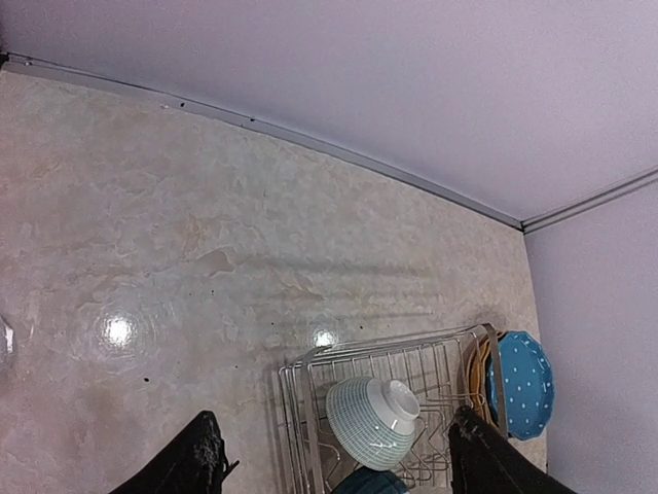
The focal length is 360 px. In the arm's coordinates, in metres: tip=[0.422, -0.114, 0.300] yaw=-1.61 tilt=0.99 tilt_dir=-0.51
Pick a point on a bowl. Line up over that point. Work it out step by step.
Bowl: pixel (373, 412)
Spot straight below the gripper: (167, 394)
Gap right in the image: about 0.172 m
Gap up in the image: about -0.012 m
Image right, in the arm's axes = (cos(yaw), sin(yaw)) = (cos(-1.61), sin(-1.61)) = (-0.039, -0.999)
Image up, in the arm's axes = (-sin(yaw), cos(yaw)) = (0.999, -0.039)
Move = gap right * image right + gap up * image up = 0.172 * (-0.039, -0.999) + (-0.012) * (0.999, -0.039) = (-0.019, -0.171) m
Goal = tip + move = (0.422, -0.114) + (-0.019, -0.171) = (0.403, -0.285) m
Distance to move = sqrt((-0.019)^2 + (-0.171)^2) = 0.172 m
Lined up already (within 0.02 m)? 0.172 >= 0.02, so no
